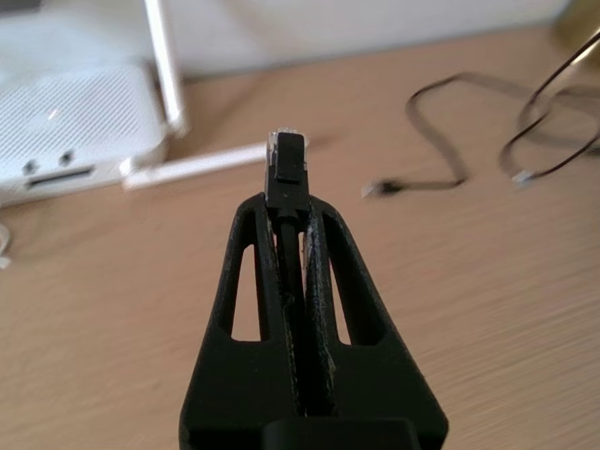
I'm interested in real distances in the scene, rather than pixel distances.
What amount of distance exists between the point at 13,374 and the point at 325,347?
293 millimetres

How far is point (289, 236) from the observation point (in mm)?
110

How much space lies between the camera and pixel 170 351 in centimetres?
30.7

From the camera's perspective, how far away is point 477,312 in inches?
14.48

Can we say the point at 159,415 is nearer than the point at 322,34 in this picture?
Yes

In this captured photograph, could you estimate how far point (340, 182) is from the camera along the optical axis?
1.369ft

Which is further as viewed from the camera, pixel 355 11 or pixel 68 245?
pixel 355 11

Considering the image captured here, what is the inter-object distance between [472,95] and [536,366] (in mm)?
298

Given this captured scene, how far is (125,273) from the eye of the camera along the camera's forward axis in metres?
0.332

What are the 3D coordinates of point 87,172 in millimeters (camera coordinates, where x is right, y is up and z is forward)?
(-178, 44, 350)

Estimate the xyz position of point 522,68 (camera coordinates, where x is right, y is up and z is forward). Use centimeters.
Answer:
(26.0, 18.5, 55.6)

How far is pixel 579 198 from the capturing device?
1.493 feet

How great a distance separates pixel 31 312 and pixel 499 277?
374mm

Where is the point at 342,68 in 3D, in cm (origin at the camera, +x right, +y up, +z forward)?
(4.5, 17.6, 50.7)

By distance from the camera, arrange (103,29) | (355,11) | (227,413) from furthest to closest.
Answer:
(355,11), (103,29), (227,413)

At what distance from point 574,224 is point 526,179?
58mm

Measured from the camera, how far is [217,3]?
1.297ft

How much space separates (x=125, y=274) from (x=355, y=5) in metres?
0.352

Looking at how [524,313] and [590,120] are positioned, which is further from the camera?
[590,120]

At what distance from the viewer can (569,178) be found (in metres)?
0.468

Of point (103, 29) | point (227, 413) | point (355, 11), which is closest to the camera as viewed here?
point (227, 413)

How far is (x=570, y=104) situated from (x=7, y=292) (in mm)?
597

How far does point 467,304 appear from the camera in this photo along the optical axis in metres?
0.370
